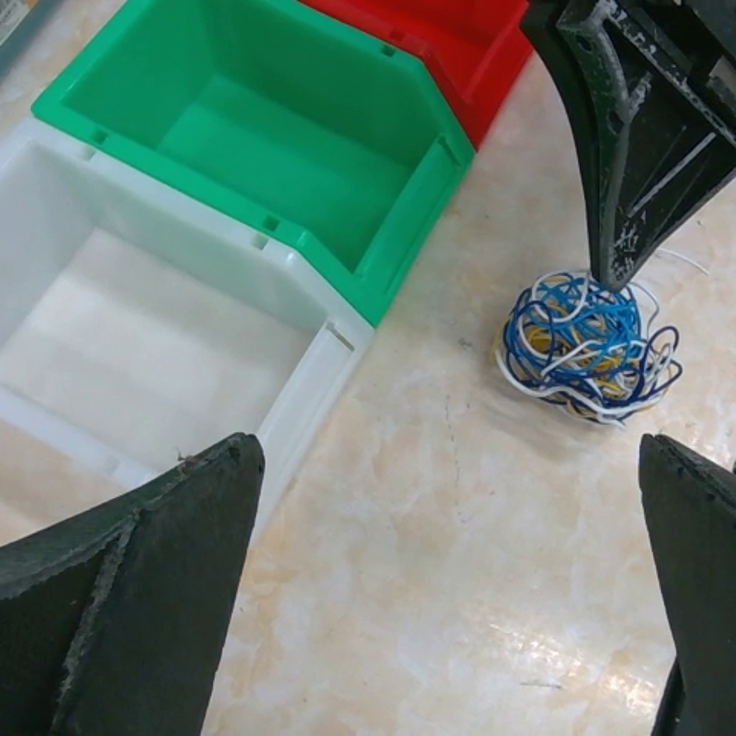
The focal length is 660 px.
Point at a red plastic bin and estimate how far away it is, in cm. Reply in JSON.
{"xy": [462, 34], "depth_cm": 43.4}
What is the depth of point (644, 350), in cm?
31.8
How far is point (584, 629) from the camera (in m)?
0.33
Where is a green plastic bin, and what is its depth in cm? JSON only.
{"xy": [276, 114], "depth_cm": 39.8}
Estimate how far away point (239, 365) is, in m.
0.35
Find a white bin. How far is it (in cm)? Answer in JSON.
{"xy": [100, 310], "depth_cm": 35.2}
